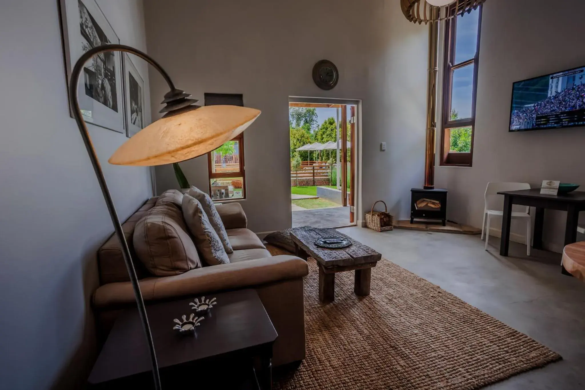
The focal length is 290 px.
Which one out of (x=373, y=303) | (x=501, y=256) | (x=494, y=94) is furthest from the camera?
(x=494, y=94)

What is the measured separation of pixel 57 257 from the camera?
0.97 m

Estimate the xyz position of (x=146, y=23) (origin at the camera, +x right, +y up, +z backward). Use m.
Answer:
(-1.73, 2.04, -3.42)

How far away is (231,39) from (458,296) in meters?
3.81

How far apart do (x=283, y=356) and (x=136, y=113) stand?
2.27m

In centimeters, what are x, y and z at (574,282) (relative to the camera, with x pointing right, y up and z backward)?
(251, -78, -257)

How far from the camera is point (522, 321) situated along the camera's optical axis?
2.00 meters

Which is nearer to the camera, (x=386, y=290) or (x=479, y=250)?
(x=386, y=290)

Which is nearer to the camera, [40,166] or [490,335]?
[40,166]

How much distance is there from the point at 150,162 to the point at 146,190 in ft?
8.46

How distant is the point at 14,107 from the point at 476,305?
2823 millimetres

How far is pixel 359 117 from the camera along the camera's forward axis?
4.52 meters

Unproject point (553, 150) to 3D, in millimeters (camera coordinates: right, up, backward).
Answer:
(2970, 507, -3283)

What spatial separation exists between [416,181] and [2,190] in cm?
510

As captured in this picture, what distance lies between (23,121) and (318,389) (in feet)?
5.33

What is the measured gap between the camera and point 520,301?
2.27m

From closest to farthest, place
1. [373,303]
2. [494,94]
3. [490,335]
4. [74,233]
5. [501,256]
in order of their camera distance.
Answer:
1. [74,233]
2. [490,335]
3. [373,303]
4. [501,256]
5. [494,94]

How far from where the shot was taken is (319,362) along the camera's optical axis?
65.2 inches

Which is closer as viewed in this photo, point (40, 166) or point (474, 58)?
point (40, 166)

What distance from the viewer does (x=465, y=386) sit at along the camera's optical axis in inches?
57.4

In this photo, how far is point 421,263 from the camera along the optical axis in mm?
3137

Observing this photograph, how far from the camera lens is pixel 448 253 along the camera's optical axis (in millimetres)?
3420

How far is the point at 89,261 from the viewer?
1230 millimetres
